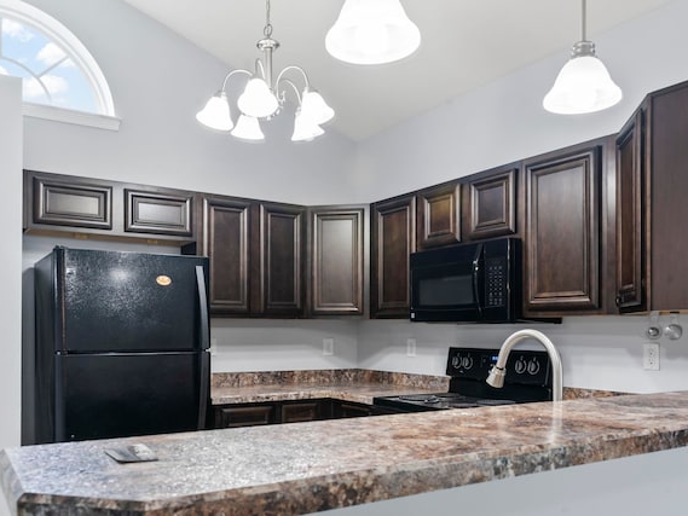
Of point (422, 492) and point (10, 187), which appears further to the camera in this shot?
point (10, 187)

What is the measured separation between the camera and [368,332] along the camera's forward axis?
14.5ft

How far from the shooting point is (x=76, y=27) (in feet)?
11.8

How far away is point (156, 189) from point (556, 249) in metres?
2.11

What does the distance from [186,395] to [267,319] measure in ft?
3.23

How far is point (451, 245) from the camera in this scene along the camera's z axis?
333 centimetres

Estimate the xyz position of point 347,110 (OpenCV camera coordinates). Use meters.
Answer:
(0.02, -0.98, 4.23)

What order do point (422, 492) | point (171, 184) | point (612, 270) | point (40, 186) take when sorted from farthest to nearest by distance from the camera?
point (171, 184) > point (40, 186) > point (612, 270) > point (422, 492)

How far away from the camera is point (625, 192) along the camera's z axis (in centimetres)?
240

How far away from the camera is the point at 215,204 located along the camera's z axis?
366 centimetres

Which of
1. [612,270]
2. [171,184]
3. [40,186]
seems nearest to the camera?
[612,270]

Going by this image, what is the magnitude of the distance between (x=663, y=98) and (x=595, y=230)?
0.67m

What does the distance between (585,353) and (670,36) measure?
1.41 meters

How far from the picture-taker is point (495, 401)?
3.22 metres

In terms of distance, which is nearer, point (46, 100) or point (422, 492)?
point (422, 492)

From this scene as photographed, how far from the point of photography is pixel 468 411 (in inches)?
53.6

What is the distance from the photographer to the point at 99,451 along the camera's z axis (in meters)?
0.94

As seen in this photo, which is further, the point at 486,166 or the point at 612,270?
the point at 486,166

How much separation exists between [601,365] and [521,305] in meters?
0.44

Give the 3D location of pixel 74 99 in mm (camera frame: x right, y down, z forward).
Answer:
(-1533, -901, 3651)

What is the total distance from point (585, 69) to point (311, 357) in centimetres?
297

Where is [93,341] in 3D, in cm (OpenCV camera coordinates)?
(-115, 38, 294)

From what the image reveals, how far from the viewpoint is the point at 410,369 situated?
404 cm
